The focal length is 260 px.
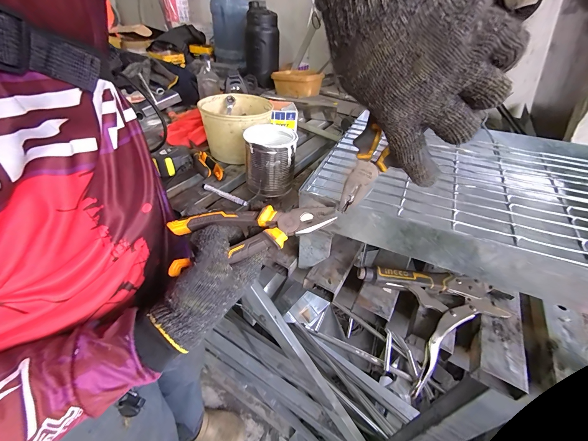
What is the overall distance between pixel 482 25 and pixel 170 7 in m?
1.829

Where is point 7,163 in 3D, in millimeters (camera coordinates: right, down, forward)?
(-176, -35, 161)

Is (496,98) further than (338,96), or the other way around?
(338,96)

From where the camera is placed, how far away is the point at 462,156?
1.213ft

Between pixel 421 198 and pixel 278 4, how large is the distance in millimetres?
1645

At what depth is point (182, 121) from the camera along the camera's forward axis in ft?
2.279

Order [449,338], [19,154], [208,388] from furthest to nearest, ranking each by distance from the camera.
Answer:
[208,388] > [449,338] > [19,154]

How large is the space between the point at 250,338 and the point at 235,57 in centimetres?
123.1

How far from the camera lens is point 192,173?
572 millimetres

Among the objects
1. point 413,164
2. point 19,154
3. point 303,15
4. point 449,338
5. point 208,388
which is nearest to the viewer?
point 19,154

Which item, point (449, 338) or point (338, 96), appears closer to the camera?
point (449, 338)

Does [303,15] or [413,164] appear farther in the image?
[303,15]

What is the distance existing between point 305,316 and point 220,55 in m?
1.241

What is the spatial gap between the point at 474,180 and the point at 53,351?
0.488m

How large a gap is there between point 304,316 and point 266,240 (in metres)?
0.901

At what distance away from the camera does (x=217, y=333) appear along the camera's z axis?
101.1 cm

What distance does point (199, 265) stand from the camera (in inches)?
10.08

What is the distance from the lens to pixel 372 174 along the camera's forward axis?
0.852 feet

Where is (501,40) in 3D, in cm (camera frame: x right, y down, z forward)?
(12.9, -11.2, 16.4)

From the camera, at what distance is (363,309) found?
35.7cm

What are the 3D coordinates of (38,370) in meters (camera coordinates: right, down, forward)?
(-0.216, 0.127, 0.222)

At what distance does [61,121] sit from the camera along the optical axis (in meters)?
0.188

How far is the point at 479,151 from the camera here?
1.255 feet
